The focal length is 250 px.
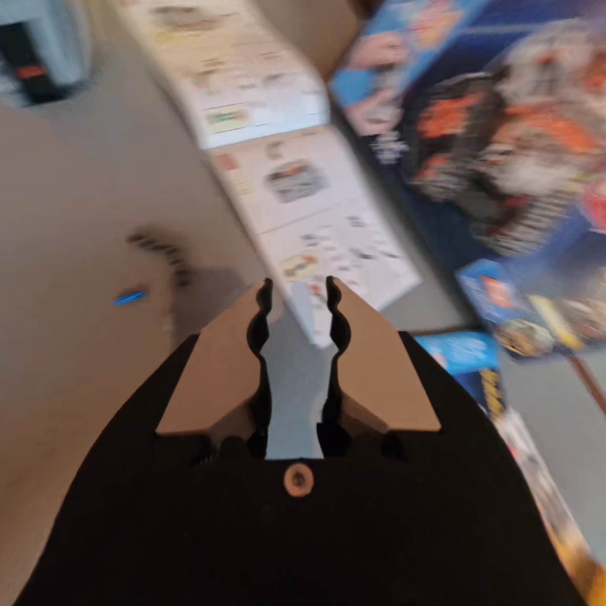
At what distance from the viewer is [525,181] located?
0.601ft

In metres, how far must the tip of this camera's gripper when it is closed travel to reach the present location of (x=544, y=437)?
0.297

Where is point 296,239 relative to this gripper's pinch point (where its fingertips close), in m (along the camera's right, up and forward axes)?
(-0.004, 0.040, 0.059)

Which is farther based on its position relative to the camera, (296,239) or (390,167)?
(390,167)

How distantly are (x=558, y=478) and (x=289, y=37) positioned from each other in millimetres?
521

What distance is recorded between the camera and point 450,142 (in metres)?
0.201

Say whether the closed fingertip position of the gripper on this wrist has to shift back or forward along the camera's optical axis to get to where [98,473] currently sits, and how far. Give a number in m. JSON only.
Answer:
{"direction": "back", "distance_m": 0.098}

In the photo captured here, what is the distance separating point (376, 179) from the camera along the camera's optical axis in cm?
26.2

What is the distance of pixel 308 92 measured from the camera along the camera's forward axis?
0.236 metres

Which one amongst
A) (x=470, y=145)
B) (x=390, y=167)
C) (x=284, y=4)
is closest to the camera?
(x=470, y=145)

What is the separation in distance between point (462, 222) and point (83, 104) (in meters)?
0.306

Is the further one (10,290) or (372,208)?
(372,208)

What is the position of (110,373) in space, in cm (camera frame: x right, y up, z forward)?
(-11.5, -4.2, 15.2)

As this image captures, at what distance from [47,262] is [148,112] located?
13.8cm

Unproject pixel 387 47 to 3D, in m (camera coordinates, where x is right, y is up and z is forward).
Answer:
(0.068, 0.208, 0.207)

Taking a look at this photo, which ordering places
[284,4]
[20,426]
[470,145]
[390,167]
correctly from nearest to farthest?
[20,426] < [470,145] < [390,167] < [284,4]

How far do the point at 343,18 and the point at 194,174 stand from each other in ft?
0.983

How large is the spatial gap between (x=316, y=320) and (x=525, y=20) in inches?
9.25

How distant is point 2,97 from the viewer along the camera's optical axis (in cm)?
17.0

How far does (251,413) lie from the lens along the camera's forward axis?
7.0cm

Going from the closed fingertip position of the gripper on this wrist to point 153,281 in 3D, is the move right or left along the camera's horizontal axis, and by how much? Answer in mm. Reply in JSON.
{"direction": "left", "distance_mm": 99}

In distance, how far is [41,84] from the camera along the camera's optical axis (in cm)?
16.8

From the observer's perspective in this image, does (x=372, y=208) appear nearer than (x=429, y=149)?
No

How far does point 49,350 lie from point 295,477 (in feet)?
0.561

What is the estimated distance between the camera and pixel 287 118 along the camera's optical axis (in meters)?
0.232

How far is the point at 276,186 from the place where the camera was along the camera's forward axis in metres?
0.213

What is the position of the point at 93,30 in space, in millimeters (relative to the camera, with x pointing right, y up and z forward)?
(-167, 218, 203)
